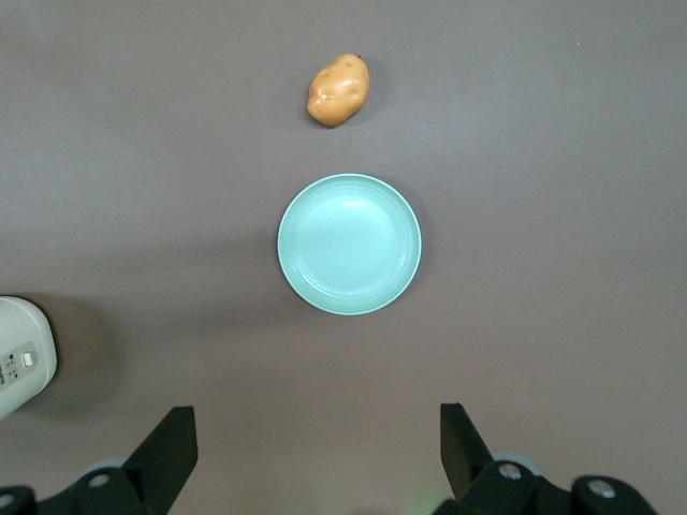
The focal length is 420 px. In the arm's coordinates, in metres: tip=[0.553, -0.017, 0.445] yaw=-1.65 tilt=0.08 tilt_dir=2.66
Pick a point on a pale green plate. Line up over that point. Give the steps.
Pale green plate: pixel (348, 244)
Spot straight below the gripper: (352, 234)
Offset right in the image ≈ -0.006 m
Offset up in the image ≈ -0.014 m
Image right, in the arm's axes = (cos(yaw), sin(yaw)) = (cos(-1.65), sin(-1.65)) = (-0.079, -0.997)
Image up, in the arm's axes = (-sin(yaw), cos(yaw)) = (0.997, -0.079)
Move = offset right · image right + offset up · image up = -0.006 · (-0.079, -0.997) + (-0.014) · (0.997, -0.079) = (-0.013, 0.007) m
Goal = tip + move = (0.553, -0.017) + (-0.013, 0.007) = (0.540, -0.010) m
Distance to move = √((-0.013)² + 0.007²) = 0.015 m
Lined up before moving (within 0.02 m)? 0.015 < 0.02, so yes
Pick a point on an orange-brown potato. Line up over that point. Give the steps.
Orange-brown potato: pixel (340, 89)
Spot straight below the gripper: (352, 234)
Offset right in the image ≈ -0.010 m
Offset up in the image ≈ 0.186 m
Image right, in the arm's axes = (cos(yaw), sin(yaw)) = (cos(-1.65), sin(-1.65)) = (-0.079, -0.997)
Image up, in the arm's axes = (-sin(yaw), cos(yaw)) = (0.997, -0.079)
Move = offset right · image right + offset up · image up = -0.010 · (-0.079, -0.997) + 0.186 · (0.997, -0.079) = (0.186, -0.005) m
Goal = tip + move = (0.553, -0.017) + (0.186, -0.005) = (0.739, -0.022) m
Distance to move = √(0.186² + (-0.005)²) = 0.186 m
Lined up before moving (within 0.02 m)? 0.186 ≥ 0.02, so no
